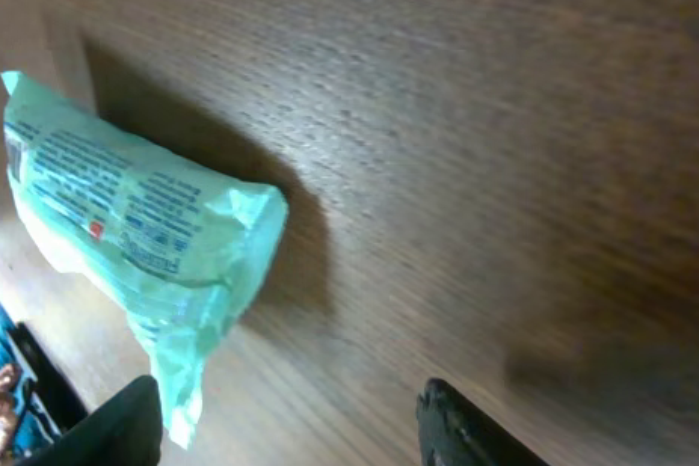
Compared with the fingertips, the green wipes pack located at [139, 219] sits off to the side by 0.039 m left.
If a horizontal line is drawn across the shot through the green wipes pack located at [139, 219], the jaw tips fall below it.
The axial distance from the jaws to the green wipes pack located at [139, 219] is 0.045 m.
